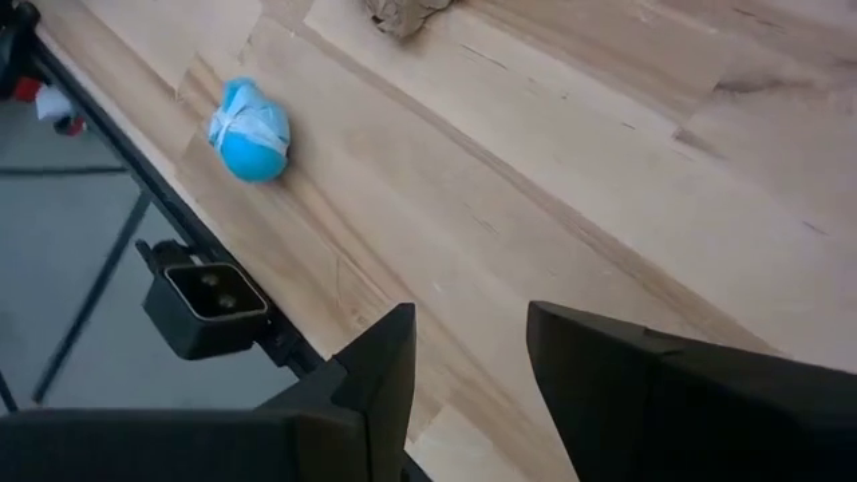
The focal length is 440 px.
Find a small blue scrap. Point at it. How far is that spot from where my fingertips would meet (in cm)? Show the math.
Where the fingertips would meet: pixel (472, 317), depth: about 10.9 cm
Small blue scrap: pixel (248, 127), depth: about 23.1 cm
Ahead = object depth - fingertip depth = 23.1 - 10.9 = 12.2 cm
Right of the fingertips: about -10.8 cm
Down from the fingertips: about -8.0 cm
Straight-line distance = sqrt(ahead^2 + right^2 + down^2) = sqrt(12.2^2 + (-10.8)^2 + (-8.0)^2) = 18.2 cm
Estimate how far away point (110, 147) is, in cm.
33.3
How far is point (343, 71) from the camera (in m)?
0.24
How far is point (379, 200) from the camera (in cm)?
22.7
